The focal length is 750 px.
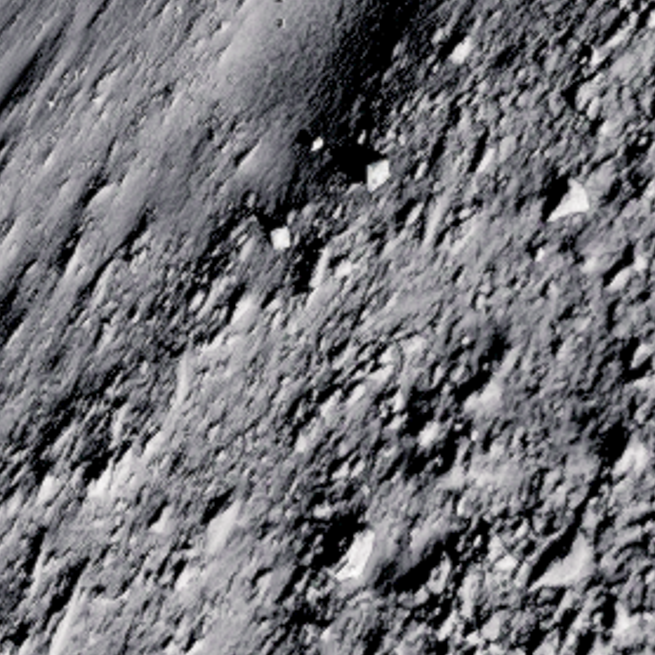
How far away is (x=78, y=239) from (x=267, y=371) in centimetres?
145

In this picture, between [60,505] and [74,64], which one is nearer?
[60,505]

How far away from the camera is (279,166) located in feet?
6.00

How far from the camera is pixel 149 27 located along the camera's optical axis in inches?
124

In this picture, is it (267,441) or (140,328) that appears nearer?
(267,441)

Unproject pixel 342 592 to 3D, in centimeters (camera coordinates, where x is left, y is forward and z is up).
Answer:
(-3, 119, -38)

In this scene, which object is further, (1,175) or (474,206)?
(1,175)

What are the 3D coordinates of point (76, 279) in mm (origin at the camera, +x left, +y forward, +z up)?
(835, 2559, 177)

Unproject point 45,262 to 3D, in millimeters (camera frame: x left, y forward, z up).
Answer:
(1054, 2874, 261)

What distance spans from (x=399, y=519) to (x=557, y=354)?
1.11ft

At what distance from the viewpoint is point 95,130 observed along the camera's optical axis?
3.11 meters

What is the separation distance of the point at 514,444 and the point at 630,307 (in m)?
0.24

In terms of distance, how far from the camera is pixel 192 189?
216 centimetres

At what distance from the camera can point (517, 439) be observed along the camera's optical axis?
1047 millimetres

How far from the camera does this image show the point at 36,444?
2.26 meters

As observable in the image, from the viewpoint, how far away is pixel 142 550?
1637mm

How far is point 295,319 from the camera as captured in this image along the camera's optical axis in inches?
60.5

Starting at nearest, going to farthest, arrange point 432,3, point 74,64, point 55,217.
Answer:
1. point 432,3
2. point 55,217
3. point 74,64

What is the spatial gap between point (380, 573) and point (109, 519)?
85 centimetres

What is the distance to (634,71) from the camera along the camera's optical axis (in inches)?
43.6

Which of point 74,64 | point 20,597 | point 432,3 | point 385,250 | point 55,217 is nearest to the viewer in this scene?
point 385,250

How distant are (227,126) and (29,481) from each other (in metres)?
1.13

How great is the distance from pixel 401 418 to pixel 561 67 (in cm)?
65
